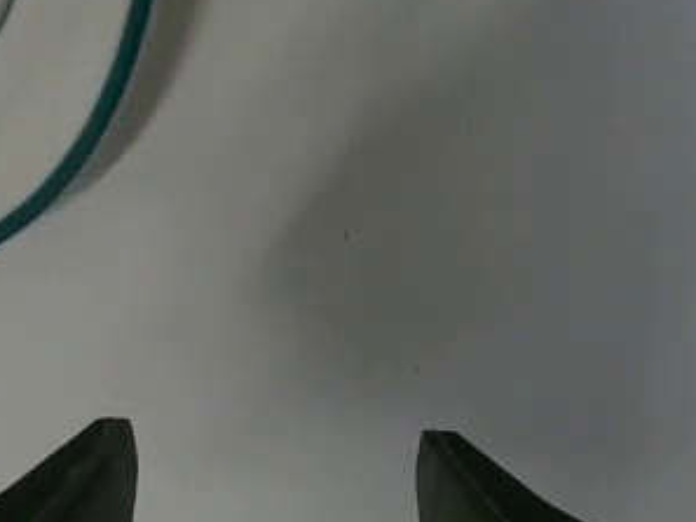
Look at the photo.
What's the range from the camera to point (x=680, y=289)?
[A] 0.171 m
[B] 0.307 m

[A]

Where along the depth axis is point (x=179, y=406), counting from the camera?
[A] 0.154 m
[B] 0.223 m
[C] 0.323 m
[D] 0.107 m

[B]

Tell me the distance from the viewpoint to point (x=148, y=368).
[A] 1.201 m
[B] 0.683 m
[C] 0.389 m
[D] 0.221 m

[D]

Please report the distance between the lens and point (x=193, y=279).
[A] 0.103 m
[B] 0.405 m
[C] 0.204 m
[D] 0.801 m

[C]

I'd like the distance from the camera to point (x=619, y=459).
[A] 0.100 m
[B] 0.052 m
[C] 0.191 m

[C]

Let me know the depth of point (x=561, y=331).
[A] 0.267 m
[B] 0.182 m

[B]

